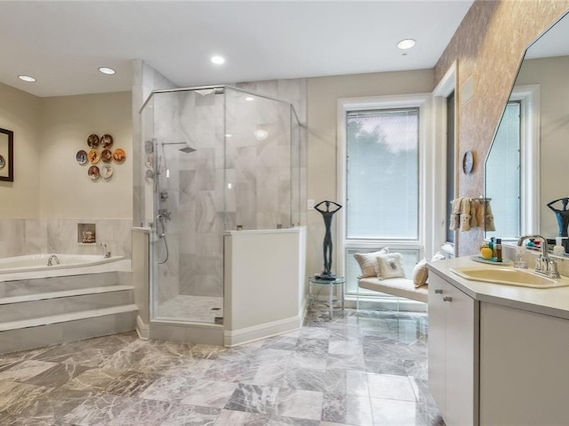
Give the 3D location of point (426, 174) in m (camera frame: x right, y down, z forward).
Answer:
(1.67, -0.45, 3.17)

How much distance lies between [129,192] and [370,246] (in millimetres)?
3369

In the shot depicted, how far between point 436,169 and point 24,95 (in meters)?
5.54

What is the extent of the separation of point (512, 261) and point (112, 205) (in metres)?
4.48

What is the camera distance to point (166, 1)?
7.05 ft

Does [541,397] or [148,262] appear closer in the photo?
[541,397]

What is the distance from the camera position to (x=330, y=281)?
302 cm

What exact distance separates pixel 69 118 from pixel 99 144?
65 centimetres

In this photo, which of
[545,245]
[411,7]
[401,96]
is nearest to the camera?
[545,245]

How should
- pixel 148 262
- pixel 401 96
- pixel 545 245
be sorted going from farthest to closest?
pixel 401 96 → pixel 148 262 → pixel 545 245

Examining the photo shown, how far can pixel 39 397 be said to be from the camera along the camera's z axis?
5.76 ft

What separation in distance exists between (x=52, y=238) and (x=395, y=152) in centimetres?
491

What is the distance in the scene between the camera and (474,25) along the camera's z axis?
2163 millimetres

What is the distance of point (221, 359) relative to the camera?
2209 millimetres

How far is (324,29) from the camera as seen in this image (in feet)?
8.10

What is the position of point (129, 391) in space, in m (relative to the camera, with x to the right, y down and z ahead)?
(-1.03, 1.19, 1.81)

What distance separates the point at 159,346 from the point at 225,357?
66cm

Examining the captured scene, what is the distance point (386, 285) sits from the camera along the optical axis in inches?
109

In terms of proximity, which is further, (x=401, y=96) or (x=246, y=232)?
(x=401, y=96)

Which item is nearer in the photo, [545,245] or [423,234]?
[545,245]

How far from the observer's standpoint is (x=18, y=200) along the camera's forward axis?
375cm

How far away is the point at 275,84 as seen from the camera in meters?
3.51

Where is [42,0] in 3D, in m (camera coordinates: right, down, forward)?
(-1.88, -1.66, 2.13)
